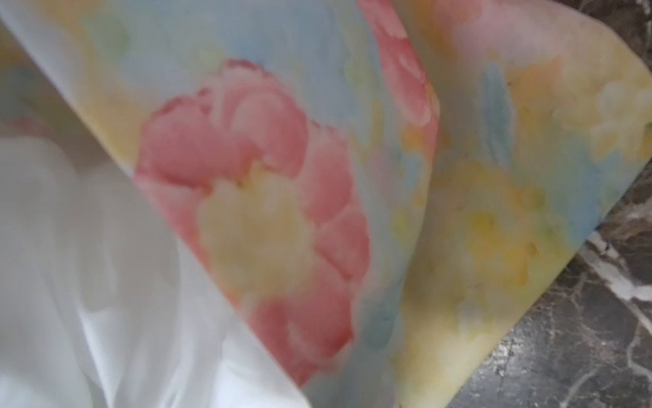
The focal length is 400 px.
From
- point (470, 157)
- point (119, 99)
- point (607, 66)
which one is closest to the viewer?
point (119, 99)

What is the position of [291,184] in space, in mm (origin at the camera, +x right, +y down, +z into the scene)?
(-5, -3, 74)

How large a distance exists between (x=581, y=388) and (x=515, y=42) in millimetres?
113

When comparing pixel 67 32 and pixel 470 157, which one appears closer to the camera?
pixel 67 32

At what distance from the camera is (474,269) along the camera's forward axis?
0.120 metres

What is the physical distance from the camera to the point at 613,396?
4.73 inches

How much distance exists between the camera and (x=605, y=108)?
93mm

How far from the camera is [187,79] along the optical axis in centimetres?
7.1

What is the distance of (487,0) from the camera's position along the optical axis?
0.103 metres

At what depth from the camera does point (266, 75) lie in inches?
2.97

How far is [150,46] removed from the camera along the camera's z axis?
71 millimetres

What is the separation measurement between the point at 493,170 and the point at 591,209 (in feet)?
0.101

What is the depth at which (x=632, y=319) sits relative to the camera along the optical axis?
0.377 ft

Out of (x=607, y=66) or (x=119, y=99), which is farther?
(x=607, y=66)

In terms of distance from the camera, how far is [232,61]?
7.4 centimetres

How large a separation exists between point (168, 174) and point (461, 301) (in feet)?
0.307

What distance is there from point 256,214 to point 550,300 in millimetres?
107

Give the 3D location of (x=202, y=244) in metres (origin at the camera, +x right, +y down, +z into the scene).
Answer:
(-0.018, 0.006, 0.066)

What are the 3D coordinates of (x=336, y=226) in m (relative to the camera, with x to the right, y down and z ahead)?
(0.003, 0.004, 0.077)

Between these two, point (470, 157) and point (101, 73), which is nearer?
point (101, 73)

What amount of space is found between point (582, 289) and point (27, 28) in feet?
0.478

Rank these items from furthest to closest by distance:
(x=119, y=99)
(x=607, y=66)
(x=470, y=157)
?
(x=470, y=157), (x=607, y=66), (x=119, y=99)

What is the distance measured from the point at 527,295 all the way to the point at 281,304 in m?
0.084
